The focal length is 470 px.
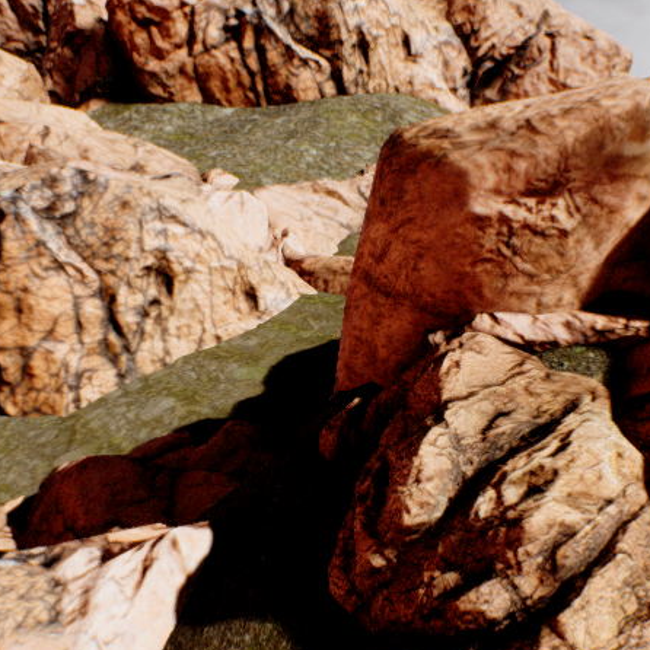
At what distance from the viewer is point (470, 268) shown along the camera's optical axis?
5921 millimetres

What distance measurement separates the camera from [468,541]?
4.22 meters

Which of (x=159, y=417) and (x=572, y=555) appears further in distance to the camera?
(x=159, y=417)

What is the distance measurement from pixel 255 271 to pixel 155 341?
620 centimetres

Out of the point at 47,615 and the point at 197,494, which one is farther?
the point at 197,494

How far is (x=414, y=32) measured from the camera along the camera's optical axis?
206ft

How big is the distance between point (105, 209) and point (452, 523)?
18242 mm

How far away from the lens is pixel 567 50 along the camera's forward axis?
68.2m

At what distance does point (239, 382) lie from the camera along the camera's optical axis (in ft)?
56.7

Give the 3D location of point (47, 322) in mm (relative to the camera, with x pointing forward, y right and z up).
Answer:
(16492, -9878, 30)

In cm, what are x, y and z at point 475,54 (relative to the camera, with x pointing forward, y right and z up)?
(6637, 2046, 3648)

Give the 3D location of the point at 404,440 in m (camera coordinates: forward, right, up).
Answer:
(4.88, 0.84, -1.24)

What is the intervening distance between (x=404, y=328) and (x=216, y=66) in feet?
181

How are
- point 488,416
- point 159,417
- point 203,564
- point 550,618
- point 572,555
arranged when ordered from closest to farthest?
1. point 550,618
2. point 572,555
3. point 488,416
4. point 203,564
5. point 159,417

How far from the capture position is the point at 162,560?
619cm

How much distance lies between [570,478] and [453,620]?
165 centimetres

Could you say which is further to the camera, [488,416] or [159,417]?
[159,417]

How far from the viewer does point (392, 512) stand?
14.5 ft

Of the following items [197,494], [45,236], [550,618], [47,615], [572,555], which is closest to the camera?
[550,618]

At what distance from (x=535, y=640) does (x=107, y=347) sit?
16.9 m

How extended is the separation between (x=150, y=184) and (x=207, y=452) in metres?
13.1

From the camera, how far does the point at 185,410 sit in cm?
1596

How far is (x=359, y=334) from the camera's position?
7834 millimetres
